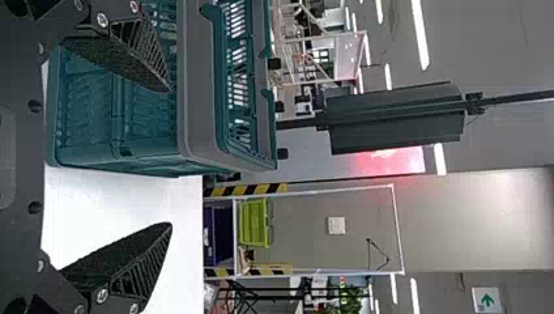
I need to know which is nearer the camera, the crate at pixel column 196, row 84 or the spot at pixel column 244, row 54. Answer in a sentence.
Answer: Of the crate at pixel column 196, row 84 and the spot at pixel column 244, row 54, the shallower in depth is the crate at pixel column 196, row 84.
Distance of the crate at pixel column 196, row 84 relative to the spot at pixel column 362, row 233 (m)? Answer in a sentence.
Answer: The vector from the spot at pixel column 362, row 233 to the crate at pixel column 196, row 84 has a length of 2.114 metres.
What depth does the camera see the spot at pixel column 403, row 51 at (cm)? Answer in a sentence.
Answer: The depth of the spot at pixel column 403, row 51 is 461.2 centimetres.
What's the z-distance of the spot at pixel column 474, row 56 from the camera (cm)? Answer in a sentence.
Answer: The depth of the spot at pixel column 474, row 56 is 302.4 centimetres.
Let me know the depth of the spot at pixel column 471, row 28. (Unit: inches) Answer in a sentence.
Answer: The estimated depth of the spot at pixel column 471, row 28 from the camera is 122.3 inches.
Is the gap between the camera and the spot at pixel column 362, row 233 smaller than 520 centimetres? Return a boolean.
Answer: true
